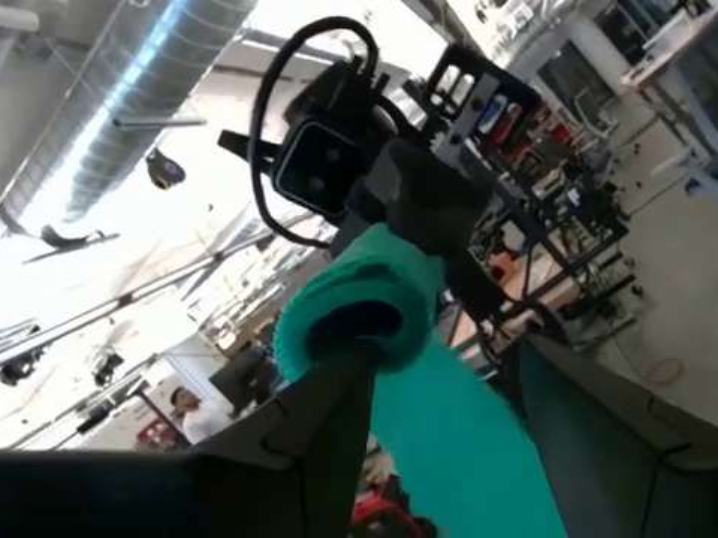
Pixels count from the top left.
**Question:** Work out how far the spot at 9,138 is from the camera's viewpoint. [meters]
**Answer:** 2.595m

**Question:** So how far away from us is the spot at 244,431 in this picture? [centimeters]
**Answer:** 6.5cm

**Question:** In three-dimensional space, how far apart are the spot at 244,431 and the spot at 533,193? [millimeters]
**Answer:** 3092mm

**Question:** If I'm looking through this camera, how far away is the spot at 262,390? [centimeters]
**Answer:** 428.9cm

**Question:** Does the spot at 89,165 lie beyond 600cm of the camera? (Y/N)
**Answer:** N

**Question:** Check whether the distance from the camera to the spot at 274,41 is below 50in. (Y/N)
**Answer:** N

